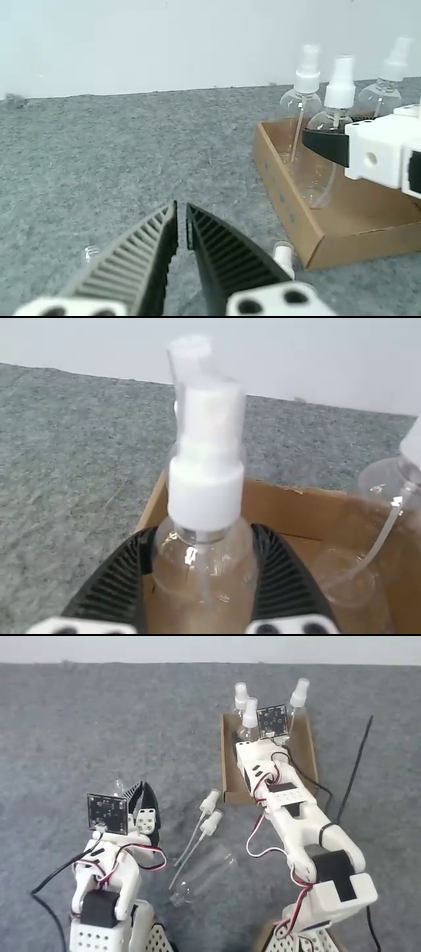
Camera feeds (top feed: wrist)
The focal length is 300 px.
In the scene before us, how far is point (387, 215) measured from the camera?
30.1 centimetres

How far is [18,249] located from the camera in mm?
258

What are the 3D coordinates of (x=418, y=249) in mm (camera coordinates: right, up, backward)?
(190, -83, -270)

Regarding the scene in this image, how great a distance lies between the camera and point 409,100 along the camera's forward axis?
0.478 metres

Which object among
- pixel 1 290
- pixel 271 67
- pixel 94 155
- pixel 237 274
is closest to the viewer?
pixel 237 274

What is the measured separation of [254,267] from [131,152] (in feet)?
0.964

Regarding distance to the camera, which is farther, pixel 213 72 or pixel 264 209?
pixel 213 72

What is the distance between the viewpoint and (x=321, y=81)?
515 mm

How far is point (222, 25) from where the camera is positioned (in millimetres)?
427

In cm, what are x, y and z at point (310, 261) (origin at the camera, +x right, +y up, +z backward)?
(8.2, -8.4, -24.4)

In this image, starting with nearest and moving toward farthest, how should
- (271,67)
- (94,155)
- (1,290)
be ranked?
(1,290)
(94,155)
(271,67)

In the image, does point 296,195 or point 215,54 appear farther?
point 215,54

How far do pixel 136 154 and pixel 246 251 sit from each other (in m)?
0.282

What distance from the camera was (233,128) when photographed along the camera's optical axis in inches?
15.93

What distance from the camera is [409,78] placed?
1.758 ft

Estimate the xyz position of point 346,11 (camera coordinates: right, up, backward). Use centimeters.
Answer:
(20.5, 21.9, -44.5)

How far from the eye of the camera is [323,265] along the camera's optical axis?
9.99 inches

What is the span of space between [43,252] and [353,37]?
1.673 feet

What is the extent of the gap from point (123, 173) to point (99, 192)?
0.034 metres

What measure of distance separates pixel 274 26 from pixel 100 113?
28.3cm

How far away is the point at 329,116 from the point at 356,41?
1.015 ft

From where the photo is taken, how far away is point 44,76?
42.5cm
